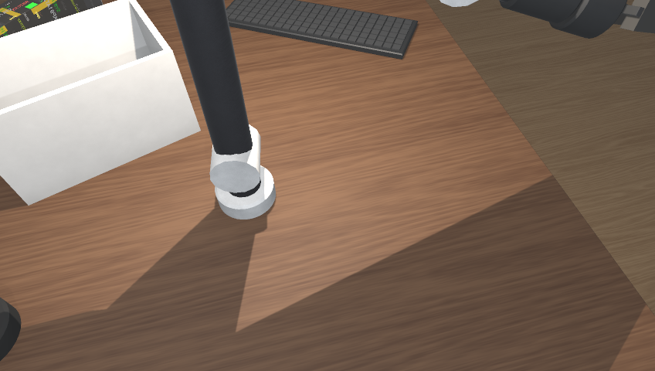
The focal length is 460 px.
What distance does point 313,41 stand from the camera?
981 millimetres

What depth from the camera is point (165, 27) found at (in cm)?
104.5

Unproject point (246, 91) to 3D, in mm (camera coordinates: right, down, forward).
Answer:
(-158, -184, 894)

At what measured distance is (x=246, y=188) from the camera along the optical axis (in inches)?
25.74

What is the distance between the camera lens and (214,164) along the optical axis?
0.62 m

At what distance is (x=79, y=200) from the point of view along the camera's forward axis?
740 millimetres

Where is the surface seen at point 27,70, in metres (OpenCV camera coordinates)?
(-0.514, -0.197, 0.782)

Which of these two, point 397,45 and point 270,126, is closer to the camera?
point 270,126

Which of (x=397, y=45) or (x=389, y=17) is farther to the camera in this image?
(x=389, y=17)

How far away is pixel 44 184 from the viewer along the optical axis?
72.8cm

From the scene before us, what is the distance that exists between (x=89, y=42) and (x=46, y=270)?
0.40 metres

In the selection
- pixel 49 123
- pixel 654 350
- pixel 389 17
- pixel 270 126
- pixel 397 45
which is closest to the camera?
pixel 654 350

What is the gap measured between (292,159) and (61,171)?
0.37 metres

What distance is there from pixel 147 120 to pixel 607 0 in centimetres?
65.9

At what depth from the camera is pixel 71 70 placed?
2.699 feet

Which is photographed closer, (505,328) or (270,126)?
(505,328)

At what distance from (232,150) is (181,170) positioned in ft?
0.68

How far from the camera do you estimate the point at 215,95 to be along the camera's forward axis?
20.97 inches

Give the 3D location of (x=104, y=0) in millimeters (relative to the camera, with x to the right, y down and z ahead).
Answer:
(-552, -458, 1130)

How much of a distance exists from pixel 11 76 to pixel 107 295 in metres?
0.43

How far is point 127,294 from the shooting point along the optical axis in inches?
24.95

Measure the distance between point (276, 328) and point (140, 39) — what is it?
598 millimetres

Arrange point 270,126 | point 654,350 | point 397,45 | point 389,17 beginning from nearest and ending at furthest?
point 654,350 < point 270,126 < point 397,45 < point 389,17
